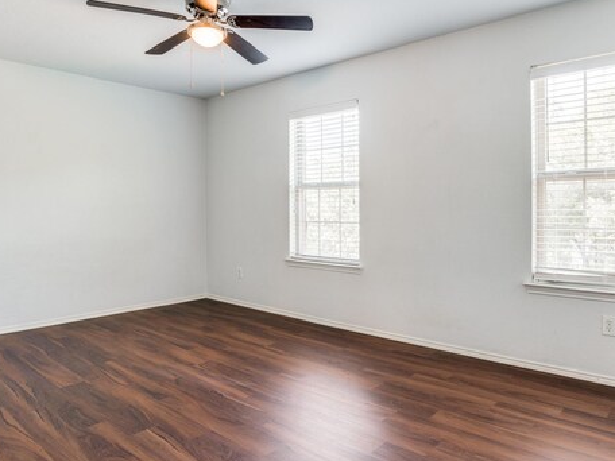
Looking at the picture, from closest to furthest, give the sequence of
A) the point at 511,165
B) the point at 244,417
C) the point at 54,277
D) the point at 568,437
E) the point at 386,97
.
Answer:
1. the point at 568,437
2. the point at 244,417
3. the point at 511,165
4. the point at 386,97
5. the point at 54,277

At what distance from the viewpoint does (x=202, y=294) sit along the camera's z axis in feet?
18.9

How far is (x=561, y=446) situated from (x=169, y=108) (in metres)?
4.99

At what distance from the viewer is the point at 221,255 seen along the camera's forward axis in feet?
18.1

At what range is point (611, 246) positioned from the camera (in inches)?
103

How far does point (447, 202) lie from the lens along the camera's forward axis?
3.37m

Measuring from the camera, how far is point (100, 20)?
3236 millimetres

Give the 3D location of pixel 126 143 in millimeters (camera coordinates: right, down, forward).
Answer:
(-1955, -956, 5013)

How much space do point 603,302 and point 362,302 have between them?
1945mm

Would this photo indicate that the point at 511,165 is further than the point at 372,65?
No

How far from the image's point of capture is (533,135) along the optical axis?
114 inches

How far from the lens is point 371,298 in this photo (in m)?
3.94

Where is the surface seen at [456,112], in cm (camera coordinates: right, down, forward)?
(114, -90, 327)

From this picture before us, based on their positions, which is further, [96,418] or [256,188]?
[256,188]

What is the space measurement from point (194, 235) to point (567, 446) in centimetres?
457

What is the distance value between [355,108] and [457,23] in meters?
1.19

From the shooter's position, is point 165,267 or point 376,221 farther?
point 165,267

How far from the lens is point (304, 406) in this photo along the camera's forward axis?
259cm

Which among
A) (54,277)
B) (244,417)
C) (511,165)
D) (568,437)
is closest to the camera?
(568,437)

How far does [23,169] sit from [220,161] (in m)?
1.94

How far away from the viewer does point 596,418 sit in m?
2.26

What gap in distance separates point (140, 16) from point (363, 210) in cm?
227

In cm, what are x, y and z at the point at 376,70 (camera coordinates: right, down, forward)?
(61, -140, 379)
